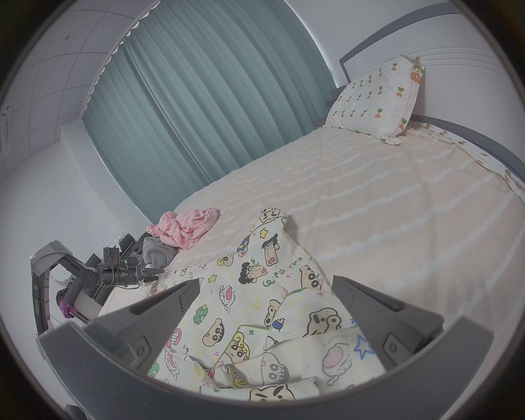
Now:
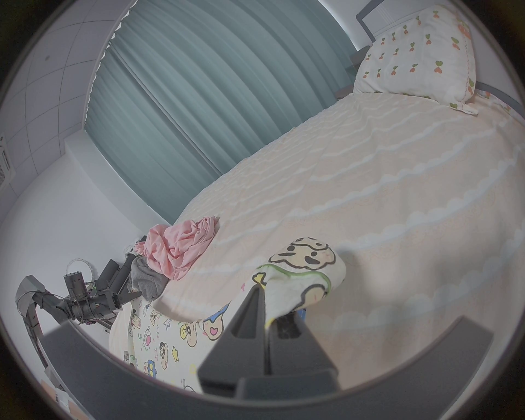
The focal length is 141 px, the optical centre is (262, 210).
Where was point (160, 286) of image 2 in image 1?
[170, 256]
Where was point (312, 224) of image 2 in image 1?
[280, 204]
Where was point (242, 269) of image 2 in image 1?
[243, 227]
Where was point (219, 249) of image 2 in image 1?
[224, 224]
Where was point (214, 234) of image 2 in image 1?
[218, 218]
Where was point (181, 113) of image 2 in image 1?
[181, 122]
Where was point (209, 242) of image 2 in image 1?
[214, 223]
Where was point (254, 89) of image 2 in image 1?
[248, 112]
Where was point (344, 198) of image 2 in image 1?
[296, 193]
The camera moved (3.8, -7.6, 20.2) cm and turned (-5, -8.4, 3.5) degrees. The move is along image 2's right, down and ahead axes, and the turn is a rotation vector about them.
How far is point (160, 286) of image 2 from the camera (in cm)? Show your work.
In image 1: (170, 256)
Lens distortion: too large to triangulate
Depth by eye ≈ 34.9 cm
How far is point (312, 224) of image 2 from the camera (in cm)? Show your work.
In image 1: (280, 204)
Lens distortion: small
With the camera's turn undone = (280, 204) rotated by (5, 8.4, -3.5) degrees = (301, 189)
Shift in y = 189 - 224 = -35 px
Pixels from centre = 189 - 210 = -21 px
Depth = (focal length · move down - pixels from centre · move ahead) / shift = (141 · (-7.6) - (-21) · 20.2) / (-35) = (-1071.6 - (-424.2)) / (-35) = -647.4 / (-35) = 18.5 cm
